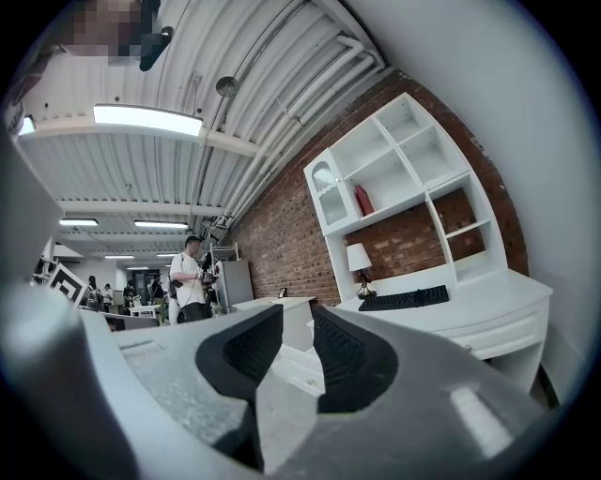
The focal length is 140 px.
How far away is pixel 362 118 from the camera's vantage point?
3.438ft

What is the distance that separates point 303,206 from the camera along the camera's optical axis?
1.644 m

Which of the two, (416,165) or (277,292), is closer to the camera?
(416,165)

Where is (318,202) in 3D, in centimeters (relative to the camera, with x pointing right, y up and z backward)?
(16.4, 27.7, -108.3)

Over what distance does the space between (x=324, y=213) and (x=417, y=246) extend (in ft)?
2.368

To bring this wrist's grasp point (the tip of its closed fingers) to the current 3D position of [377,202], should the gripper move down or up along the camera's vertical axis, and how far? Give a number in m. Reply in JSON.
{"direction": "up", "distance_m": 0.321}

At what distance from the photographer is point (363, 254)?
91.1 cm

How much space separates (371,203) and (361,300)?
71.3 centimetres

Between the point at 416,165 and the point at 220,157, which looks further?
the point at 220,157

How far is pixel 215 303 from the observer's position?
2.621m

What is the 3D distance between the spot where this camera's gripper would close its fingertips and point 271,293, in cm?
227.4

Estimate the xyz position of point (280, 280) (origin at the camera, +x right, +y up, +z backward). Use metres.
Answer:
(-0.254, -0.617, -1.996)

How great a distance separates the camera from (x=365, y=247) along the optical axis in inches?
43.96

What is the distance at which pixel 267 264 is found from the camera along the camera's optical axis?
225.5 centimetres

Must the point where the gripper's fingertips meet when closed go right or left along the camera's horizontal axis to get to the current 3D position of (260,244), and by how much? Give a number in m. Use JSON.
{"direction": "left", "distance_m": 0.638}

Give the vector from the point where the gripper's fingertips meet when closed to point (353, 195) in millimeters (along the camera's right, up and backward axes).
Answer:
(395, 353, -822)

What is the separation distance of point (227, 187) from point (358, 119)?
95.78 inches

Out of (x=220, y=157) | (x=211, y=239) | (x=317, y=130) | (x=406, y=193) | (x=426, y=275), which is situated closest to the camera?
(x=426, y=275)

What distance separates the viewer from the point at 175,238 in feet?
12.201

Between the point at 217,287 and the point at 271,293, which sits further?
the point at 217,287

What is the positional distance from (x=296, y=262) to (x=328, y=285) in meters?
0.514

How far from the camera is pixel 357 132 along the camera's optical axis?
85.6 centimetres

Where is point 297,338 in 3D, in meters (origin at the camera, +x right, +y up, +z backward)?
(-0.006, -0.969, -1.195)

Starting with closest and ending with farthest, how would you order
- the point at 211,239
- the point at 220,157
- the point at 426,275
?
the point at 426,275, the point at 220,157, the point at 211,239

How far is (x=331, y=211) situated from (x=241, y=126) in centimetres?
167.0

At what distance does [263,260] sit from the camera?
2352 millimetres

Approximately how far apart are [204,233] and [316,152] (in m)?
3.537
